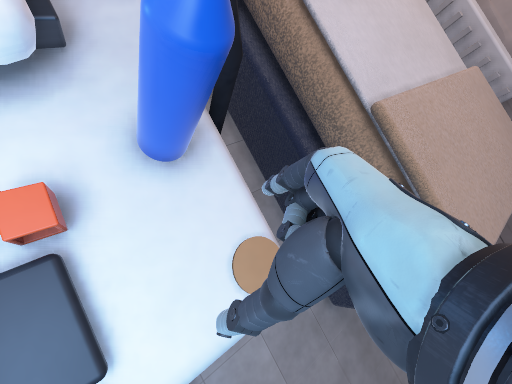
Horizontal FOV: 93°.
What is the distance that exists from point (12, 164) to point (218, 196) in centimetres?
22.6

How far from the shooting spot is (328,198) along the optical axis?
10.7 cm

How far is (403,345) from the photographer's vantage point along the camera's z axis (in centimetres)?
6.4

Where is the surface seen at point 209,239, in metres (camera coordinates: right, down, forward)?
(-0.062, 0.063, 0.325)

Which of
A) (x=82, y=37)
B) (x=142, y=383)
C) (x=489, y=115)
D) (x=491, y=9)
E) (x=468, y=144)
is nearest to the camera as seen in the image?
(x=142, y=383)

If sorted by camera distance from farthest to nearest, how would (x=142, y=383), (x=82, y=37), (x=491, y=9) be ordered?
(x=491, y=9) → (x=82, y=37) → (x=142, y=383)

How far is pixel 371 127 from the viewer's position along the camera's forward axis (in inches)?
38.97

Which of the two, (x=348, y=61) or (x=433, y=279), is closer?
(x=433, y=279)

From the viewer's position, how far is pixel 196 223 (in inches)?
12.75

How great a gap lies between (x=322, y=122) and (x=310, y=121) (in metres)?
0.148

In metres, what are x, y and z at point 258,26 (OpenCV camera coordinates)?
(0.012, -0.826, 1.216)

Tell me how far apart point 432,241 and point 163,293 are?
0.941 ft

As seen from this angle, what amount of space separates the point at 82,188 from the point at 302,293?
0.285 m

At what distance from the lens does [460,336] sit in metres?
0.051

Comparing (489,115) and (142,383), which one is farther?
(489,115)

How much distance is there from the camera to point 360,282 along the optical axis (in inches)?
2.99

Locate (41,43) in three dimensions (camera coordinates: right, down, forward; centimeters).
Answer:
(-25.9, -17.9, 29.4)

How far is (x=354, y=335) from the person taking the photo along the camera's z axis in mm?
1501

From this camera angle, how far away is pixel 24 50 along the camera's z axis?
0.801ft

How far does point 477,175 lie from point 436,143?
285 millimetres

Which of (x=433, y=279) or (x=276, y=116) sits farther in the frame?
(x=276, y=116)

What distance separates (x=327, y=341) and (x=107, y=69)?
1614 millimetres

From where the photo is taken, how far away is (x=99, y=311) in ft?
0.832
